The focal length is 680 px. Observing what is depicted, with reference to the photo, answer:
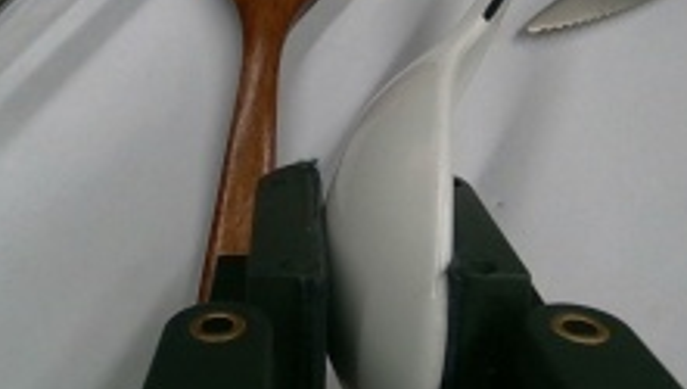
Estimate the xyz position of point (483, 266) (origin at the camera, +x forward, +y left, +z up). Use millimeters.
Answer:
(78, -16, -8)

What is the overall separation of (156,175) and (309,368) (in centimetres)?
8.2

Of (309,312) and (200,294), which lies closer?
(309,312)

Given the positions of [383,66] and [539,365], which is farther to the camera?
[383,66]

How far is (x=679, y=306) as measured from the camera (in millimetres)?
142

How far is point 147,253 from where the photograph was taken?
5.44 inches

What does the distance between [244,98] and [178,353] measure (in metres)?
0.089

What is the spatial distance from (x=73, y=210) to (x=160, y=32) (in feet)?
0.171

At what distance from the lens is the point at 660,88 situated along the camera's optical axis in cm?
16.9

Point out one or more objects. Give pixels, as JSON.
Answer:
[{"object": "pale metal spoon", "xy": [402, 160]}]

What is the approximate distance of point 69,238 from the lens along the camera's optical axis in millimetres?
138

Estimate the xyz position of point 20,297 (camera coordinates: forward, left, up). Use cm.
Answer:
(13.1, 6.5, -2.1)

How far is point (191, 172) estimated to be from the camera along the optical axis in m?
0.148

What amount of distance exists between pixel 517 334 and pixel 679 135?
11.2cm

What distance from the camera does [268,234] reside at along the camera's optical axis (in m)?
0.086

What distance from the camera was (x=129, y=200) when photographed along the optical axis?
0.471 ft

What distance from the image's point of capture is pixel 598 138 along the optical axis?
0.526 feet

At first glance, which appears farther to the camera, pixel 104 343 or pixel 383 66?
pixel 383 66
